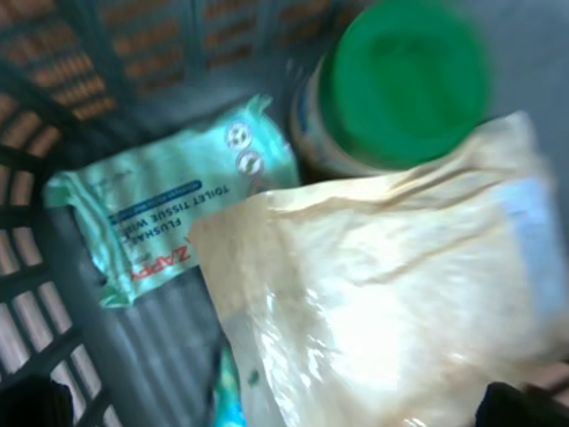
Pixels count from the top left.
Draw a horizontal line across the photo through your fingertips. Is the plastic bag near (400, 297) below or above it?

above

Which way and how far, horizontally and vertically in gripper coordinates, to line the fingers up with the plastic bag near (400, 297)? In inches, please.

2.6 inches right, 1.8 inches down

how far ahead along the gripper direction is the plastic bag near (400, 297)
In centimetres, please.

11.1 centimetres

